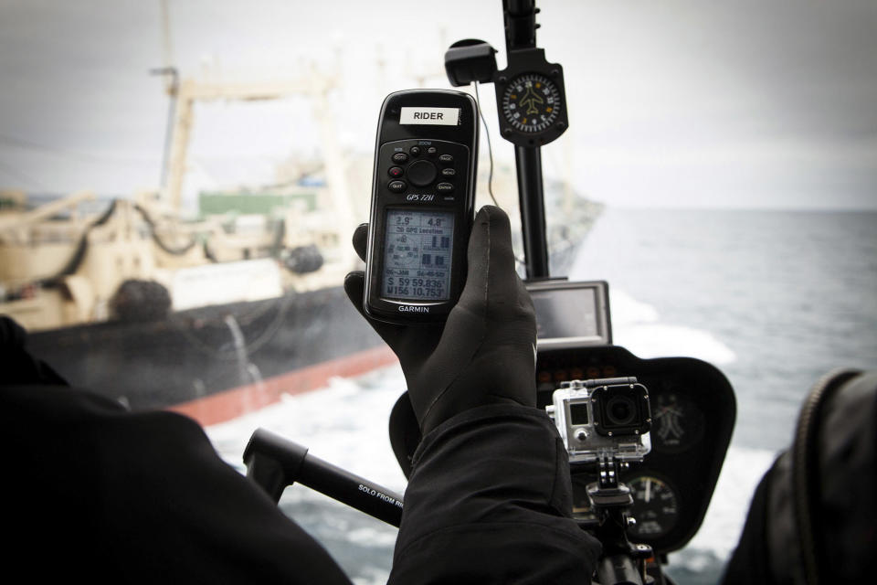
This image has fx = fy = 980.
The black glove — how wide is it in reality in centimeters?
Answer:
12.4cm
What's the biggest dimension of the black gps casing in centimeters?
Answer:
16.9cm
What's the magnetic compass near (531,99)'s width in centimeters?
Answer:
6.3cm
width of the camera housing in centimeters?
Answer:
7.6cm
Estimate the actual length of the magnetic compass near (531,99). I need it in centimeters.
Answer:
9.1cm
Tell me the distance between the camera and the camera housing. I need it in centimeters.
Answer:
69.2cm
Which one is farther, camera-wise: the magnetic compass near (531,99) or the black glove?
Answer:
the magnetic compass
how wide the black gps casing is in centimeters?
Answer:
7.3cm
